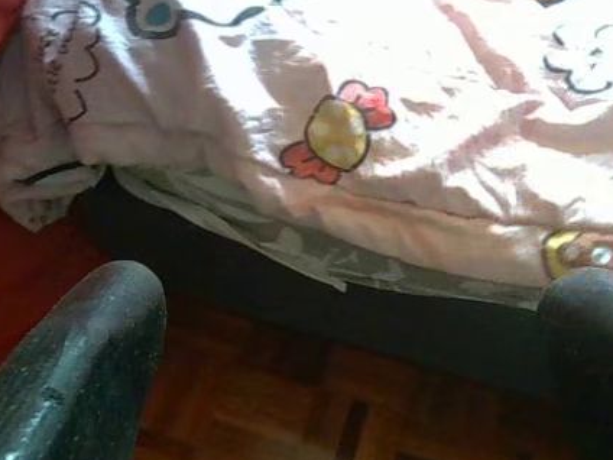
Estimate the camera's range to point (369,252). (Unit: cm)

Depth: 64.1 cm.

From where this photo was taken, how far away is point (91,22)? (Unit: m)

Point (91,22) sits about 0.604 m away.

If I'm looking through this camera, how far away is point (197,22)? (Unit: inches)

The camera is 22.4 in from point (197,22).

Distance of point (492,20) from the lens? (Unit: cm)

I'd say 58.0 cm.

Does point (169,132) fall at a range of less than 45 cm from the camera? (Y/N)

N

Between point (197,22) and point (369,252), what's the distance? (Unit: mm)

It's about 287 mm.

